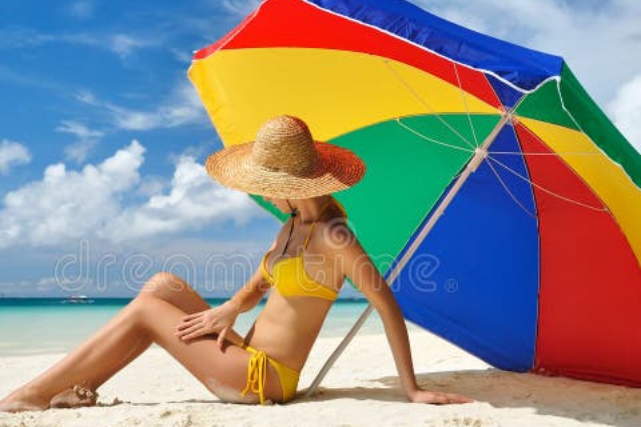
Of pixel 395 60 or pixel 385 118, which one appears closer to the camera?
pixel 395 60

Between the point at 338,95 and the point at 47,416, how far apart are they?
8.30ft

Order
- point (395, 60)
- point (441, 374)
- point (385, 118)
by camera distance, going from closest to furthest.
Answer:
point (395, 60) → point (385, 118) → point (441, 374)

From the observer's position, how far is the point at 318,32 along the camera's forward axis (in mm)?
3722

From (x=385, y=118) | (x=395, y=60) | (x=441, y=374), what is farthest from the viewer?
(x=441, y=374)

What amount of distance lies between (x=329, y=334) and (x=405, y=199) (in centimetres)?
1036

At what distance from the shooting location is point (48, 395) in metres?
3.47

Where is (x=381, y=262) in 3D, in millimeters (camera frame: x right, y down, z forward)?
(450, 370, 5008)

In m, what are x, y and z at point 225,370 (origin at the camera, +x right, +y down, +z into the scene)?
(-0.54, 0.89, 3.64)

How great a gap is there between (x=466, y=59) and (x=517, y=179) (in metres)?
1.43

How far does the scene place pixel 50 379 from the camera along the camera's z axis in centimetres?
350

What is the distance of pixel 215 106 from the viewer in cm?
462

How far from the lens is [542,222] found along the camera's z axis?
14.2 ft

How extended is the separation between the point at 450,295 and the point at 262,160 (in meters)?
1.95

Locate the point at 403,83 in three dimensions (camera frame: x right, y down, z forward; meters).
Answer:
(0.46, -0.72, 3.79)

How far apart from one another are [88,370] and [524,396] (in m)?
2.74

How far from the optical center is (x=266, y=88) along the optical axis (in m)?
4.33

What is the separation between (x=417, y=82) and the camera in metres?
3.68

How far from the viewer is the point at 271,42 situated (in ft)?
13.1

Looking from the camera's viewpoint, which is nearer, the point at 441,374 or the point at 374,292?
the point at 374,292

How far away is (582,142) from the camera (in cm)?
355

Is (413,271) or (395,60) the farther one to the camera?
(413,271)

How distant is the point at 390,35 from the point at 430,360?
481cm
